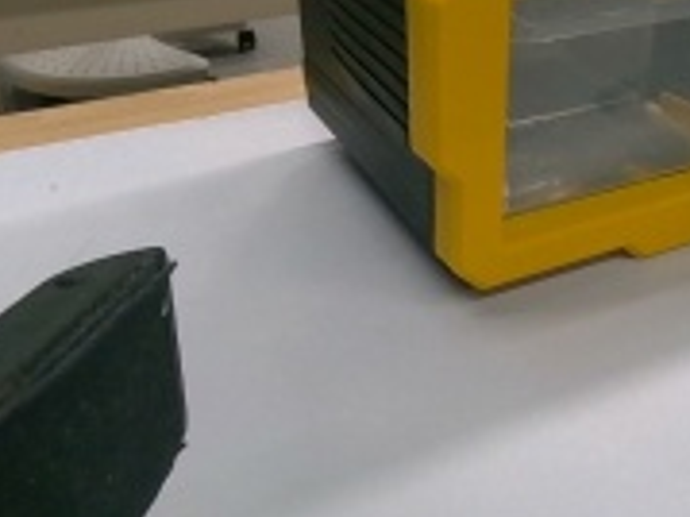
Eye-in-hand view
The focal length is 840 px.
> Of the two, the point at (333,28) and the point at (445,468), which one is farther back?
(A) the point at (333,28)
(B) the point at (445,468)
(A)
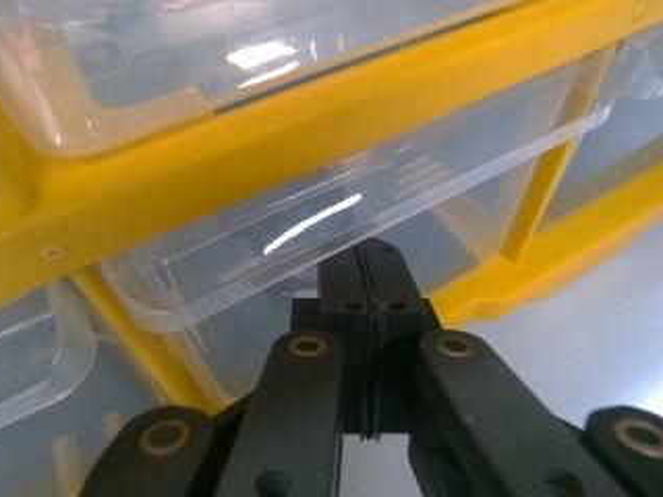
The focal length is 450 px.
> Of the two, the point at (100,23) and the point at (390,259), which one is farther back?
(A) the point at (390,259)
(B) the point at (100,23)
(A)
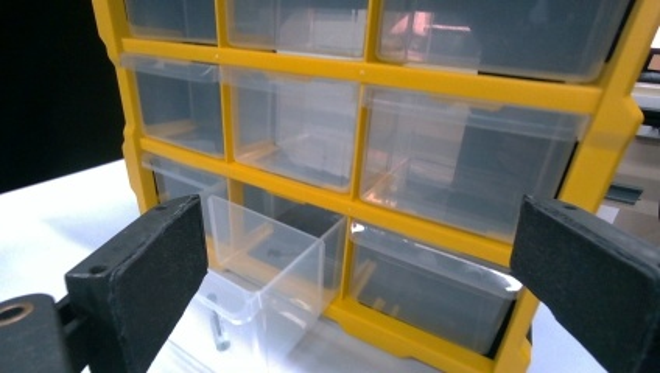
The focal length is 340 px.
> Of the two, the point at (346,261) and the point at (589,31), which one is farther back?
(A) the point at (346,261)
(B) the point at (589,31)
(A)
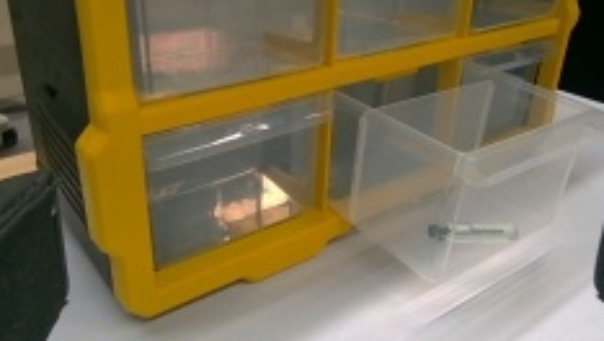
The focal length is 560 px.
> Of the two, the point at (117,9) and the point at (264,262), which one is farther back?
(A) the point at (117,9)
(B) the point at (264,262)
(B)
